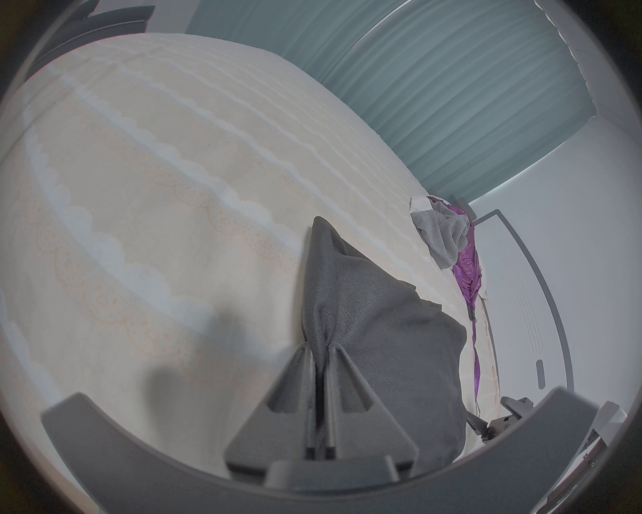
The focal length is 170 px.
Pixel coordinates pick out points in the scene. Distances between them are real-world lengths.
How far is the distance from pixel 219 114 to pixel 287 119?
118mm

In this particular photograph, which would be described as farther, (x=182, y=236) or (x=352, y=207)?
(x=352, y=207)

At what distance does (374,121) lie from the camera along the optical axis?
3.700 feet

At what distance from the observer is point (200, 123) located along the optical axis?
11.6 cm

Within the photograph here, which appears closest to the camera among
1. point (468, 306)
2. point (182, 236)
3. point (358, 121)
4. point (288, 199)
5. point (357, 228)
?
point (182, 236)

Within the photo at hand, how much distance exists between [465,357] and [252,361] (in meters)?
0.471

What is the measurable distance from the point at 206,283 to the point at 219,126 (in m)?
0.154

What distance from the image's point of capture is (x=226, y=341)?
0.075m

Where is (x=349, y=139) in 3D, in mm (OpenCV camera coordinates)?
(73, -296, 379)

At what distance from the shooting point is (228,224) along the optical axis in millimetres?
101

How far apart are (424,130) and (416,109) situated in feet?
0.592

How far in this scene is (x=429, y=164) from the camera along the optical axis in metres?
1.256

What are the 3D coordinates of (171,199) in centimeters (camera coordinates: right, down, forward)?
(-9.0, -3.5, 8.2)

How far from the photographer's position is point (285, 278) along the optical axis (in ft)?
0.366

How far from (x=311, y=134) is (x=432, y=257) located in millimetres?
369

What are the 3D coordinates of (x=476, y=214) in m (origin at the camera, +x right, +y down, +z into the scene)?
(1.426, -0.392, 1.218)

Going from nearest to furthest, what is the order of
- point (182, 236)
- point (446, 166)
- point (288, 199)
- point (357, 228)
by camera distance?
point (182, 236) < point (288, 199) < point (357, 228) < point (446, 166)

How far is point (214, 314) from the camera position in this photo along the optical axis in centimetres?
7.6

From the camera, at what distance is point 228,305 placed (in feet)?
0.273

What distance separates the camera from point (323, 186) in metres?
0.190

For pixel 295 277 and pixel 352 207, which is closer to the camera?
pixel 295 277

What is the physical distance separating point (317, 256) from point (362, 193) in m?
0.179

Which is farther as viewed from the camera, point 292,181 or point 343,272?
point 292,181
